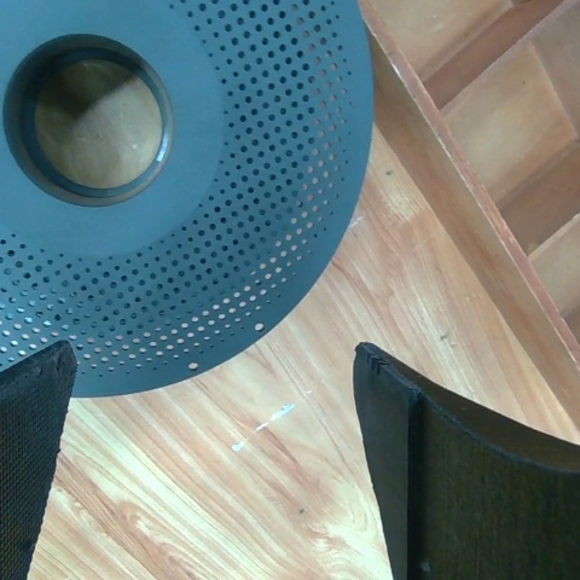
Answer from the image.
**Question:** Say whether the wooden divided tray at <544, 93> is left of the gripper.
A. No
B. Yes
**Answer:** A

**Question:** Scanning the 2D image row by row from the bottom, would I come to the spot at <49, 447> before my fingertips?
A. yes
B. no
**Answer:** A

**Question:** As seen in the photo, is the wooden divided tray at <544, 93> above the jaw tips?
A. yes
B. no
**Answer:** A

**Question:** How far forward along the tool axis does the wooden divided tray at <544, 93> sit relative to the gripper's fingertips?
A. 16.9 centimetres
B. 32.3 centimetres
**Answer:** A

